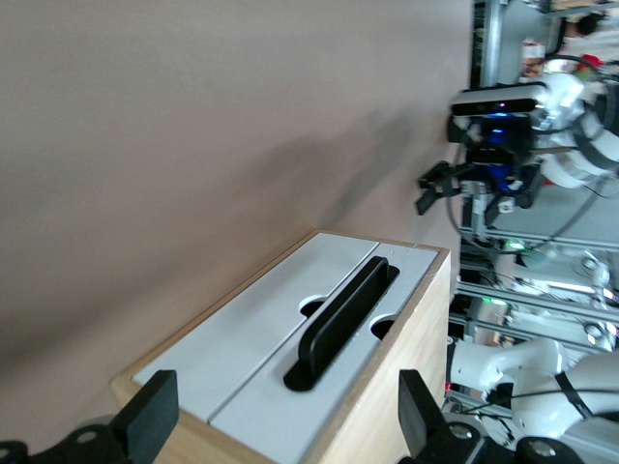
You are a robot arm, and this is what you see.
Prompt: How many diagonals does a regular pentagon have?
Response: A regular pentagon has five diagonals.

Prompt: Between the spot at (357, 321) and the point at (280, 405), which is nearer the lens?
Response: the point at (280, 405)

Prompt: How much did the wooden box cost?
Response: The photo can't show what the box cost, so I can't tell.

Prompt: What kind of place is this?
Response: It looks like a robotics workspace, with robot arms and metal framing around a plain, smooth surface.

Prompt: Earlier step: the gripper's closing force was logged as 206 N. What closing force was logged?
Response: 206 N

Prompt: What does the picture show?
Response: A wooden box with white panels and a black handle sits near dark gripper fingers, with white robot arms and metal framing in the background.

